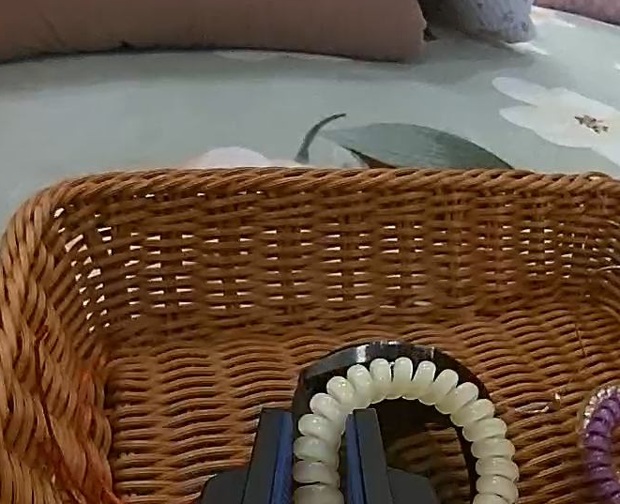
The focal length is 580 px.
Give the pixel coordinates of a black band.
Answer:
(364,357)

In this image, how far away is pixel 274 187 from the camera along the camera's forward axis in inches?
8.40

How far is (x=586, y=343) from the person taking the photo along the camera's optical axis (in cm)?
23.6

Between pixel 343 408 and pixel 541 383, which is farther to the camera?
pixel 541 383

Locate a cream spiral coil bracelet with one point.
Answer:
(486, 432)

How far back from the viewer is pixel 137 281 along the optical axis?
0.688 feet

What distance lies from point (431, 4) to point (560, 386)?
1.964ft

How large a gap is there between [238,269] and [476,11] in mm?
557

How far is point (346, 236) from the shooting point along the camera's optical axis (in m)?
0.23

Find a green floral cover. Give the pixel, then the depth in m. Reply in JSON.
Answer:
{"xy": [617, 122], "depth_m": 0.533}

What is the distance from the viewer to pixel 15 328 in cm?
14.0

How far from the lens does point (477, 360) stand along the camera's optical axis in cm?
22.3

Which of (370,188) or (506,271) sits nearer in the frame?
(370,188)

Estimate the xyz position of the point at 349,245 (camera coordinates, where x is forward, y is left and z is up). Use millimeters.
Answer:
(227, -15, 3)

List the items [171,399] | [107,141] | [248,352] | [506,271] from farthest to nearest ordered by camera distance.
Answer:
1. [107,141]
2. [506,271]
3. [248,352]
4. [171,399]

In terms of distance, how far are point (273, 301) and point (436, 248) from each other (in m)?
0.07

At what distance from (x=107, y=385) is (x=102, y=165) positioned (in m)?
0.18

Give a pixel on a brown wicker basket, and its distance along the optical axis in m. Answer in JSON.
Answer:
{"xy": [317, 216], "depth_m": 0.221}

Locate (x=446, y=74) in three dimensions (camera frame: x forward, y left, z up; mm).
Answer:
(557, -137, 180)

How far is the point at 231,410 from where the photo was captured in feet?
0.63

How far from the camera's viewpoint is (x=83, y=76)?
449mm
